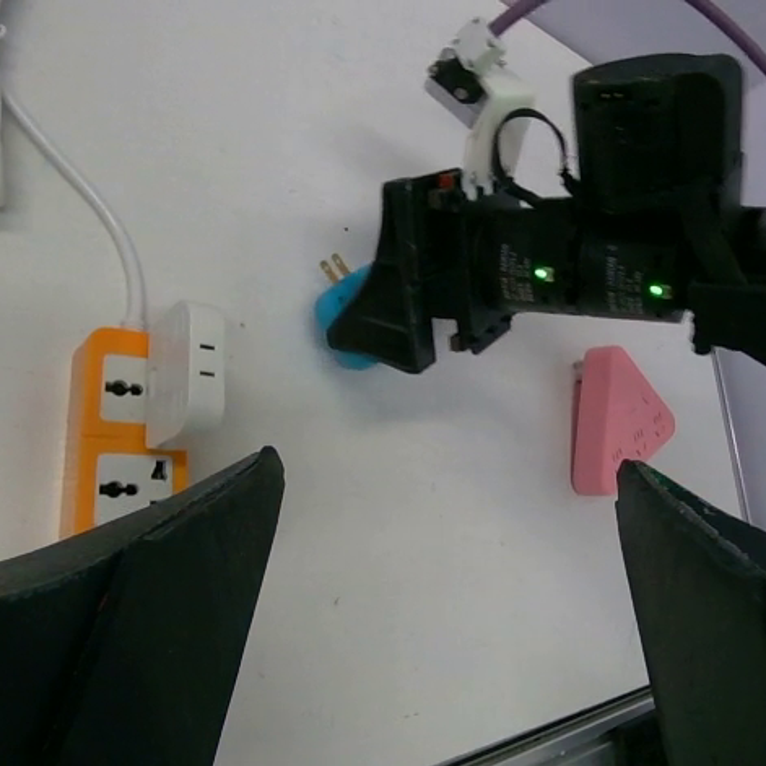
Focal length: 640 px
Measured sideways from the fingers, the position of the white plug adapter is 12.2 cm left.
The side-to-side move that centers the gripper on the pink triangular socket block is 13.5 cm right.
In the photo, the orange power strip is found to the left of the gripper.
